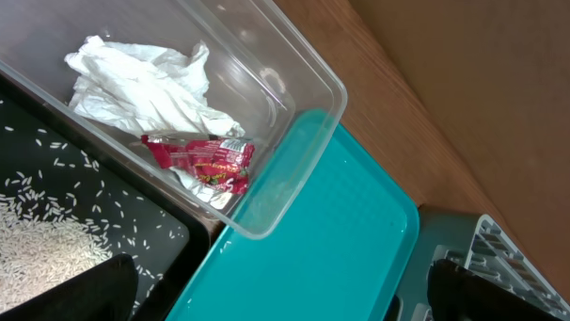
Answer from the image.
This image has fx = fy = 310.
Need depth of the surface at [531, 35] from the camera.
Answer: About 37.6 centimetres from the camera.
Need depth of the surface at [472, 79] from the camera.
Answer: About 47.0 centimetres from the camera.
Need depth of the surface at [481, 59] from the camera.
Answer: About 43.8 centimetres from the camera.
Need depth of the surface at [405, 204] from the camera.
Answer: About 51.3 centimetres from the camera.
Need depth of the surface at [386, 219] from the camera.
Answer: About 49.6 centimetres from the camera.
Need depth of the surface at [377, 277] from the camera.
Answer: About 48.2 centimetres from the camera.
